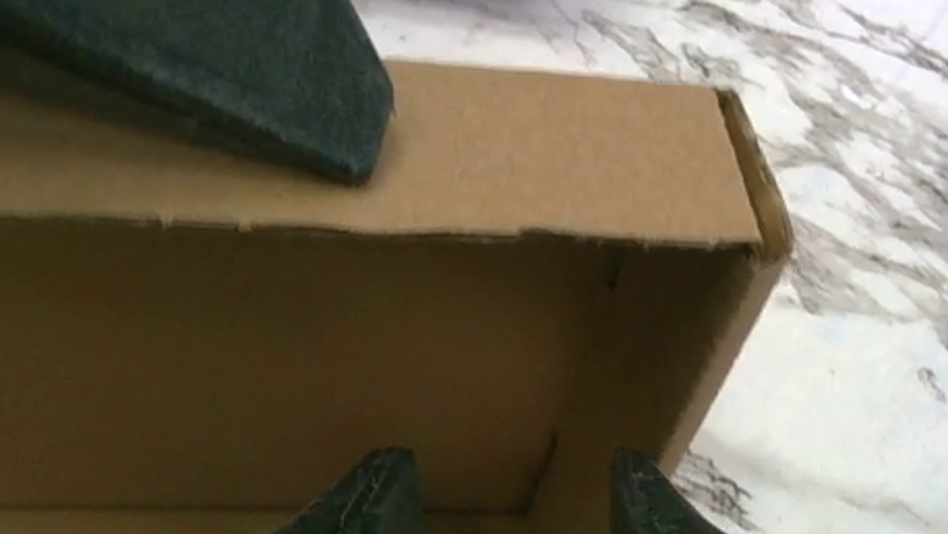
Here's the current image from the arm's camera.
tool tip to the cardboard at pixel (46,338) - 82mm
